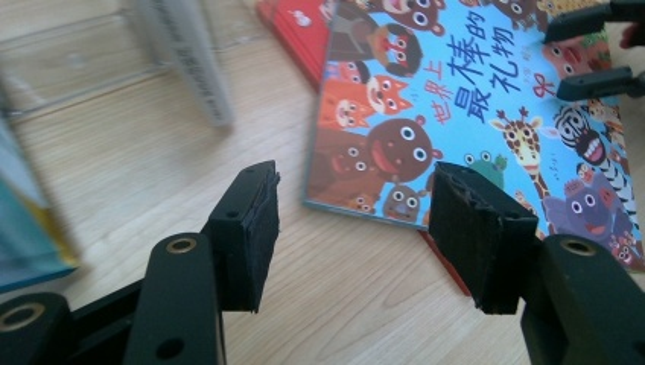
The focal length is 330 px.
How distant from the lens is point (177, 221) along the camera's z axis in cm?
18.6

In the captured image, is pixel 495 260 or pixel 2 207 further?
pixel 2 207

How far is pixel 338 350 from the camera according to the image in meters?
0.188

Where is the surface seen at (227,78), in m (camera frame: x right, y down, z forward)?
(-0.063, -0.069, 0.217)

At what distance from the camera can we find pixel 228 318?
0.178 metres

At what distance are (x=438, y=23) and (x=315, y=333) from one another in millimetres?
238

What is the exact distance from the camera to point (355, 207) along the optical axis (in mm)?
193

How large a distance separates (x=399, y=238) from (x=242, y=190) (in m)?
0.153

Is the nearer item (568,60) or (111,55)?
(111,55)

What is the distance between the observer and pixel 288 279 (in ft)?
0.630

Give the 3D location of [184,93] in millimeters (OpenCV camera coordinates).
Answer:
(-87, -56, 207)

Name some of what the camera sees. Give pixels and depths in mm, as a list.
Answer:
- red book [294,31]: 228 mm

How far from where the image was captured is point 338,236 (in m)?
0.207

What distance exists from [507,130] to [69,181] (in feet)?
0.925

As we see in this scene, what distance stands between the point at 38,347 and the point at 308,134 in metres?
0.185

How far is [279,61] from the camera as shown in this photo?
0.231 m

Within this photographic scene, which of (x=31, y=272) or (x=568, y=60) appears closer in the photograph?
(x=31, y=272)

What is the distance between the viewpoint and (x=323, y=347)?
0.186m
